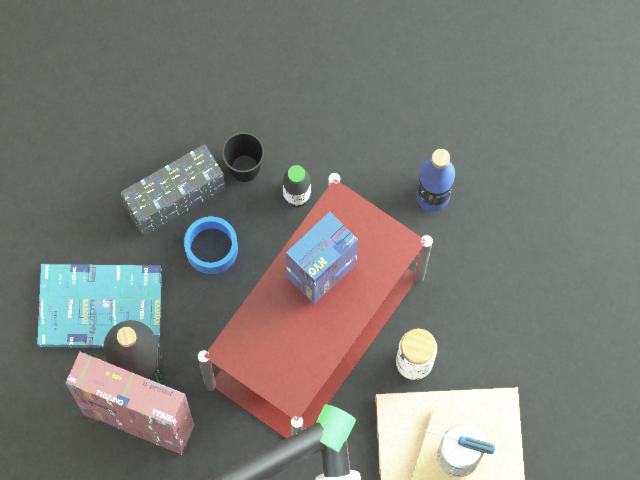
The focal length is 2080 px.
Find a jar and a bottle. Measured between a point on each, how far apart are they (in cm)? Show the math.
Jar: at (416, 354), depth: about 352.1 cm
Bottle: at (135, 350), depth: about 337.9 cm
Offset in the image plane: about 46.3 cm
Depth offset = 352.1 - 337.9 = 14.2 cm
Total distance = sqrt(offset in the image plane^2 + depth offset^2) = sqrt(46.3^2 + 14.2^2) = 48.4 cm
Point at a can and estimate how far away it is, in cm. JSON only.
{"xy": [457, 454], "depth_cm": 344.0}
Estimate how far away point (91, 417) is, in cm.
362.1
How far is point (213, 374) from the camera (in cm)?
354.8
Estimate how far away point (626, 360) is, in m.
3.662
